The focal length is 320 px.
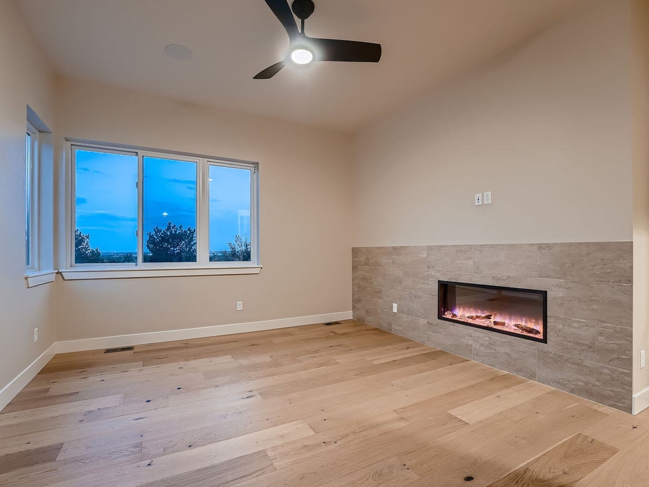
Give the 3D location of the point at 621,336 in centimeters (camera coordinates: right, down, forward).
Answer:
(194, 61, 217)

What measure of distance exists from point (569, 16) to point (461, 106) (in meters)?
0.98

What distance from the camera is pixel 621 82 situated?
7.20ft

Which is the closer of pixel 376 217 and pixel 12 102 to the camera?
pixel 12 102

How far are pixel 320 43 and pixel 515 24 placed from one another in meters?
1.59

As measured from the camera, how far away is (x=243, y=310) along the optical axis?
13.5ft

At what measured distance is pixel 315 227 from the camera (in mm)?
4643

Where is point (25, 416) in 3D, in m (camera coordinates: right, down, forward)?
(-1.91, 1.10, 1.98)

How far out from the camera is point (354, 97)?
12.2 feet

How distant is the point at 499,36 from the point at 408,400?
2968mm

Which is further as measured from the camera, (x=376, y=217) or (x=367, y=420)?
(x=376, y=217)

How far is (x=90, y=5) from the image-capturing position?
2.24 metres

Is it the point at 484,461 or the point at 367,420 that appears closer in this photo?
the point at 484,461

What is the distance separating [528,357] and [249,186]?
11.8 ft

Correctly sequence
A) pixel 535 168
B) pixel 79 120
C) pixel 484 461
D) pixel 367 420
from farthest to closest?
pixel 79 120, pixel 535 168, pixel 367 420, pixel 484 461

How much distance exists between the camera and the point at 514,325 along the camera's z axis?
287 cm

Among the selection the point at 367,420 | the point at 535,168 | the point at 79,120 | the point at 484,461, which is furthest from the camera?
the point at 79,120

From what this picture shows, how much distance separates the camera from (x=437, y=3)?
2.33m

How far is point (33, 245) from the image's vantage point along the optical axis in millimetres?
2954

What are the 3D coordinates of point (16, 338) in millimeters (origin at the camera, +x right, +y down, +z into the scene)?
(-2288, 702, 2309)

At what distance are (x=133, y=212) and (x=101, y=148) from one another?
30.2 inches

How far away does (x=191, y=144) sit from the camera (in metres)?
3.82

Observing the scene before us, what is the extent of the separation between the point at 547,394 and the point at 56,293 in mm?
4458
